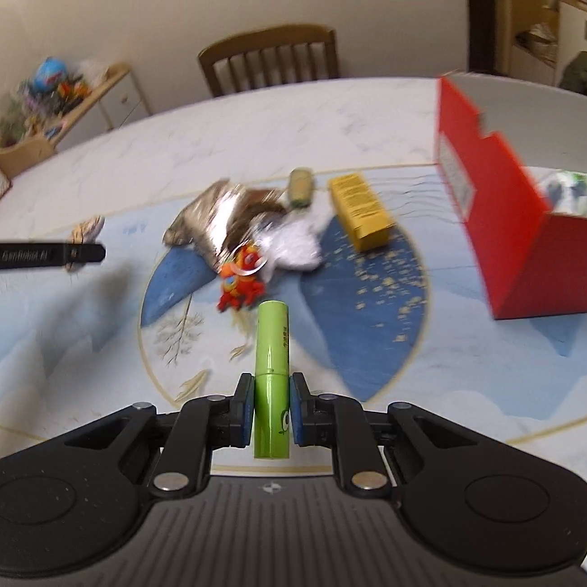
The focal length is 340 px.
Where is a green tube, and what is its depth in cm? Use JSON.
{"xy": [272, 333], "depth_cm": 15.1}
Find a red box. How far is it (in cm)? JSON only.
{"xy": [543, 263], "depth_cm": 15.6}
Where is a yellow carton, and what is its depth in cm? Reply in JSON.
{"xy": [368, 225], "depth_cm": 25.1}
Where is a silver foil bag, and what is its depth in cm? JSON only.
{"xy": [215, 221], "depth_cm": 29.3}
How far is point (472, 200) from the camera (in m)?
0.235
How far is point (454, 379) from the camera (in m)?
0.200
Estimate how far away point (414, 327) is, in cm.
22.8
